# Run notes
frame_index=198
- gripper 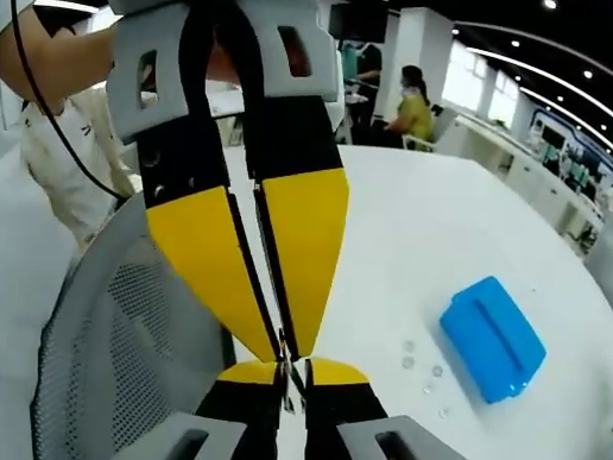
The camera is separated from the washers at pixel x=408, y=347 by 27.4 centimetres.
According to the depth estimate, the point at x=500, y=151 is 272.9 centimetres from the camera.
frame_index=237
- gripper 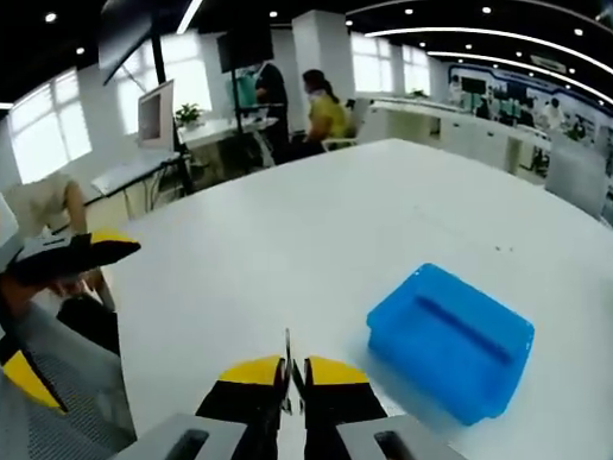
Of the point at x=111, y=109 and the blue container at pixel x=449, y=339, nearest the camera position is the blue container at pixel x=449, y=339.
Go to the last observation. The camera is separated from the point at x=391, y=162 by 78.7 centimetres.
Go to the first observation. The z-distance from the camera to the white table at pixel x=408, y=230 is 47.1 centimetres.
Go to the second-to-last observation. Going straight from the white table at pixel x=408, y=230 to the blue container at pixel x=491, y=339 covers 26.5 centimetres.
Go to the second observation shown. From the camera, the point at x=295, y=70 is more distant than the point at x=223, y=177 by 154.3 centimetres.
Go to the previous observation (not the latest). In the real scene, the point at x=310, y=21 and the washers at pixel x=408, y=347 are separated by 32.8 centimetres, point to point.
